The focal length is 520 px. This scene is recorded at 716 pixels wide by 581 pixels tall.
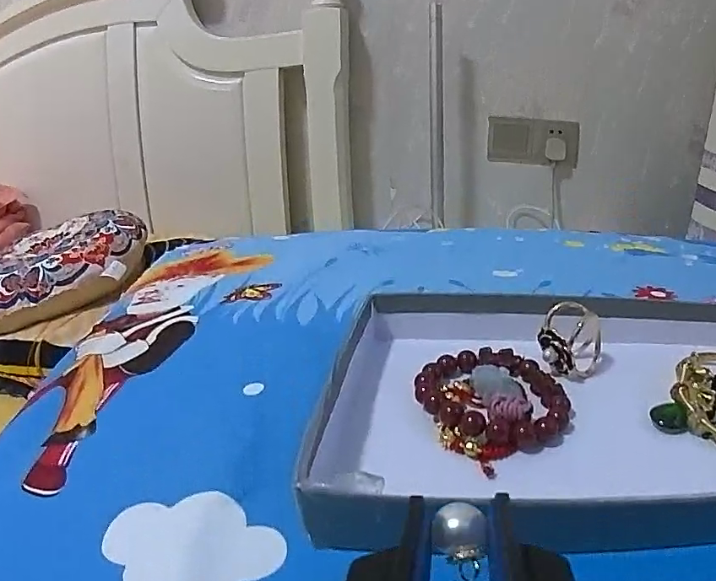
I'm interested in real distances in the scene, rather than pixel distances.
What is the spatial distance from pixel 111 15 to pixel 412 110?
69.6 centimetres

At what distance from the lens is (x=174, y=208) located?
1076 mm

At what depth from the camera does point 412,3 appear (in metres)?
0.889

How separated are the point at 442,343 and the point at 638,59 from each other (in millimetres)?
867

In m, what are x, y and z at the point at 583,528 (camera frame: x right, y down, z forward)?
(0.078, 0.083, 0.156)

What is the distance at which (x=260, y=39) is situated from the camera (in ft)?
2.963

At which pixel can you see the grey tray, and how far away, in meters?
[546,519], 0.157 meters

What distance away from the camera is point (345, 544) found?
0.180 meters

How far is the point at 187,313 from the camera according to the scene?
40.5 cm

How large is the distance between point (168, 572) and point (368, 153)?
920 mm

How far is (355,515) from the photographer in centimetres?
17.1

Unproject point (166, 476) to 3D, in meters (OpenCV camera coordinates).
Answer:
(-0.097, 0.085, 0.231)

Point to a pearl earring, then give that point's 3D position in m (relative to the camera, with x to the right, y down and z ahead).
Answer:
[459,532], at (0.021, 0.052, 0.102)

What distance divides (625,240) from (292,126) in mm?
685

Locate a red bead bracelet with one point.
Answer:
(491,409)

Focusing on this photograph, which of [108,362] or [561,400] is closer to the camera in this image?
[561,400]

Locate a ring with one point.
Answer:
[571, 336]

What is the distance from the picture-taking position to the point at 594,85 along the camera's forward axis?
0.883 meters

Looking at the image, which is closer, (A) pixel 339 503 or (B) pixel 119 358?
(A) pixel 339 503

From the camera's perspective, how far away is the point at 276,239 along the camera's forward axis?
1.782 feet

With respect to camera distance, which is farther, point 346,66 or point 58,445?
point 346,66

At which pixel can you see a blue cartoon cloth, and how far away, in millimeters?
(192, 564), 181 millimeters
